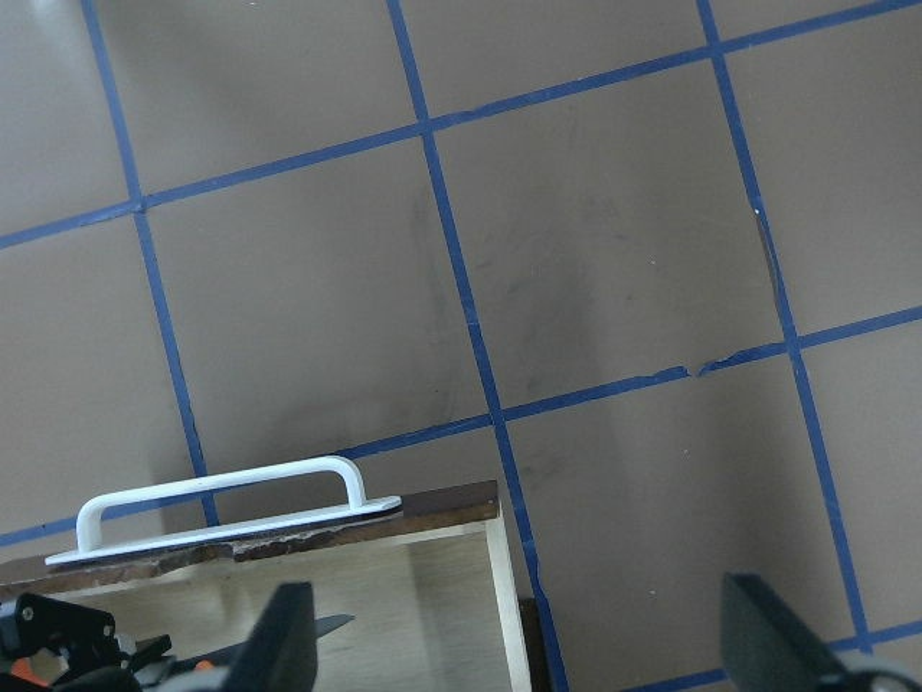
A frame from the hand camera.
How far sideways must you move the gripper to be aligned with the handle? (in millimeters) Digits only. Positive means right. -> -230
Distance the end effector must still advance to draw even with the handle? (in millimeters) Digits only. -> 224
